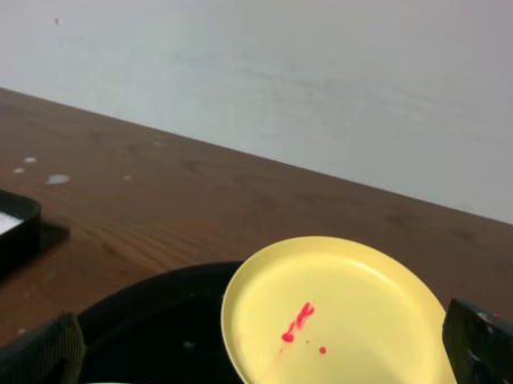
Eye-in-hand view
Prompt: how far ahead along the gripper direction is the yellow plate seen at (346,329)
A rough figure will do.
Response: 0.16 meters

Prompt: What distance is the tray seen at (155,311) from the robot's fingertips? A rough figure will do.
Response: 0.24 meters

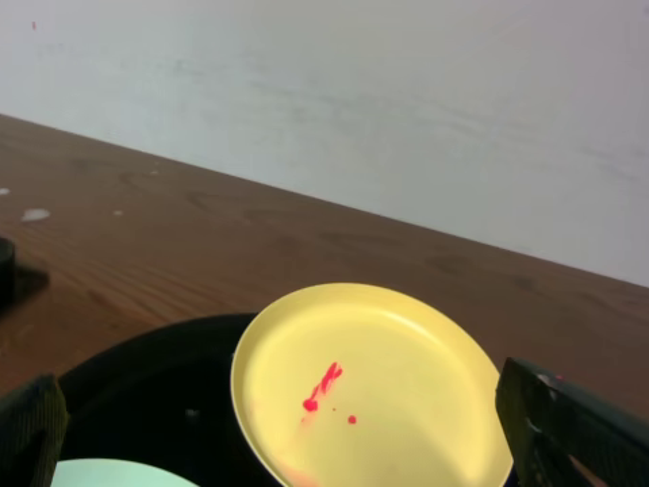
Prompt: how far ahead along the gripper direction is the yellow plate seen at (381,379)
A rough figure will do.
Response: 0.17 meters

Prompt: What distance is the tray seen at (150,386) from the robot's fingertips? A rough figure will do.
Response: 0.23 meters

